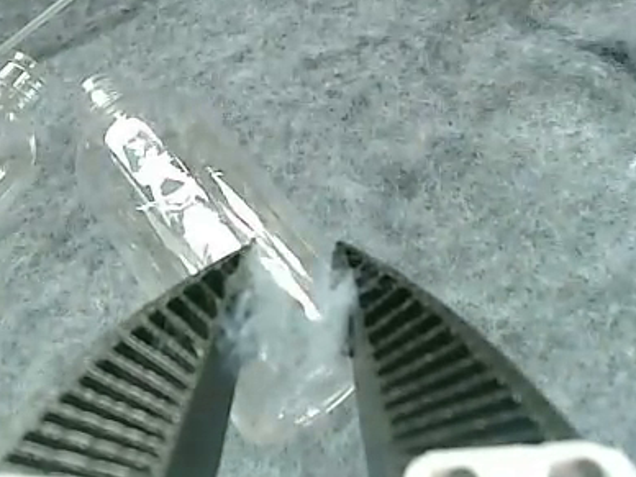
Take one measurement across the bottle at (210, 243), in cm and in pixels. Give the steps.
True size ≈ 4.8 cm
Edge pixels: (143, 290), (282, 195)
Size in pixels = √((282 − 143)² + (290 − 195)²) = 168 px
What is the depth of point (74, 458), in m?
0.085
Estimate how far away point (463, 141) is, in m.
0.213
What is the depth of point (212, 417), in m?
0.106
